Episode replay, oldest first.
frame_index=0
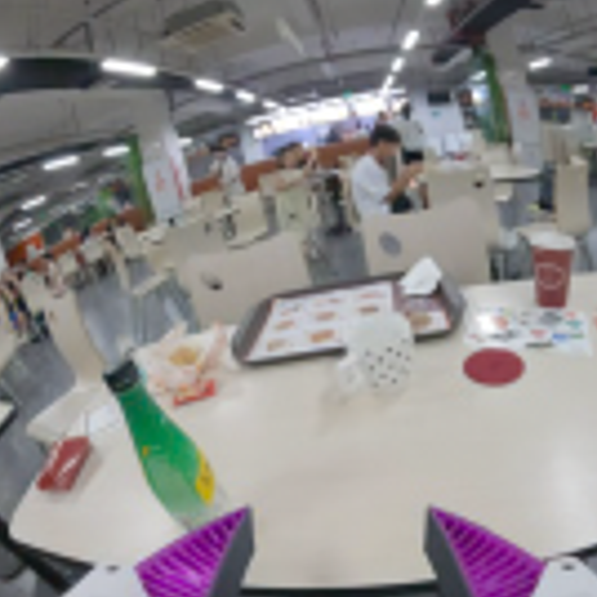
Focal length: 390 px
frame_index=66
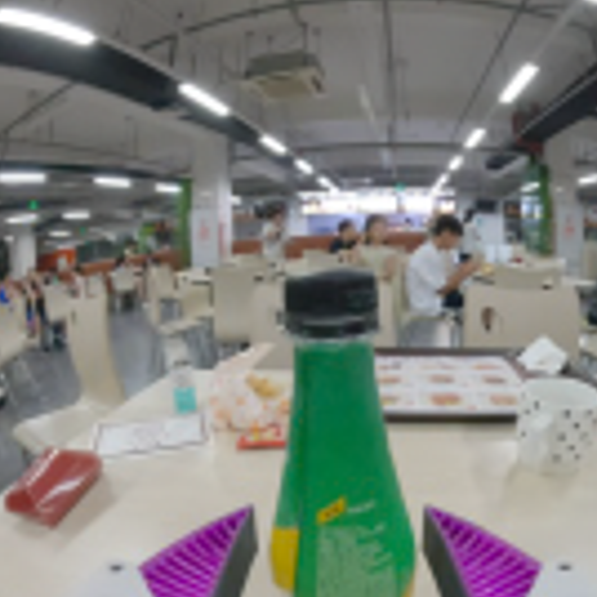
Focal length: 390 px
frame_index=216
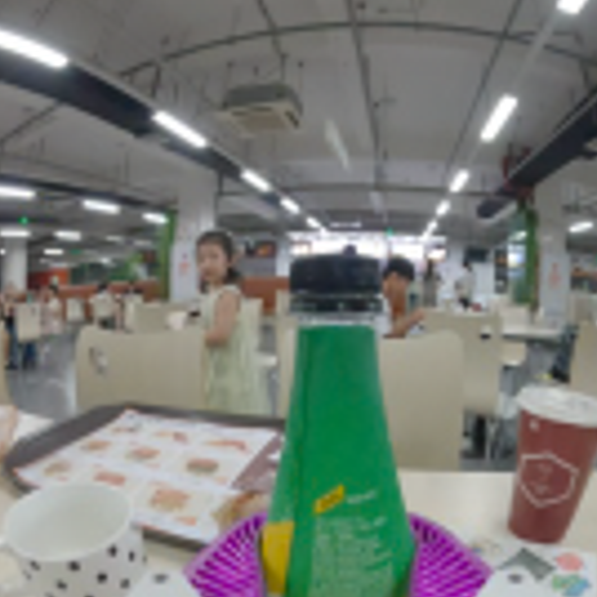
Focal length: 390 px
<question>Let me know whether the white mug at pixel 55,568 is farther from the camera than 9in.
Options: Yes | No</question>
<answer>No</answer>
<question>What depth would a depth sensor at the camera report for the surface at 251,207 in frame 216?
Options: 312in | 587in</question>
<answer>312in</answer>
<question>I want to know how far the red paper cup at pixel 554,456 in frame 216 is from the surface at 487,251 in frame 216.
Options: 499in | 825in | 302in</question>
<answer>302in</answer>
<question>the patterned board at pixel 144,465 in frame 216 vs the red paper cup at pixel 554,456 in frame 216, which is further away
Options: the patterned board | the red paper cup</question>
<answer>the patterned board</answer>
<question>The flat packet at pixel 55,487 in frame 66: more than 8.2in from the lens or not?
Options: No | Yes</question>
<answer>Yes</answer>
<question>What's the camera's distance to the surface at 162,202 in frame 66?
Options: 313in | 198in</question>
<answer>313in</answer>
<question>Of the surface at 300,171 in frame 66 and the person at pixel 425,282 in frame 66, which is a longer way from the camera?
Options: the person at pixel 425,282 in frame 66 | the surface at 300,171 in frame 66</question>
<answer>the surface at 300,171 in frame 66</answer>
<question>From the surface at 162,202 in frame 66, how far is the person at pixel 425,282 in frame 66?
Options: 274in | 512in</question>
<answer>274in</answer>
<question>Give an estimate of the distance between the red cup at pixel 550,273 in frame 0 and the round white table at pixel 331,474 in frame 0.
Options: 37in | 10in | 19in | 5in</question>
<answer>19in</answer>
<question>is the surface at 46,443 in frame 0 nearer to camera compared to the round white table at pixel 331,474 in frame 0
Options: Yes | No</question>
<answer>No</answer>
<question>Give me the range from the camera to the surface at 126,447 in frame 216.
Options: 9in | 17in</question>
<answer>17in</answer>
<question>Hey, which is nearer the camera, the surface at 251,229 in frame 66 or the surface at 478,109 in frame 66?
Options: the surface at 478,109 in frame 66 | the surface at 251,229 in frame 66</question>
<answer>the surface at 478,109 in frame 66</answer>
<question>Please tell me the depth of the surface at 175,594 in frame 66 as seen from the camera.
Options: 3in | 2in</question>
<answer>3in</answer>
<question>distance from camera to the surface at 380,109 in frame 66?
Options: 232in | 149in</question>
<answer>232in</answer>
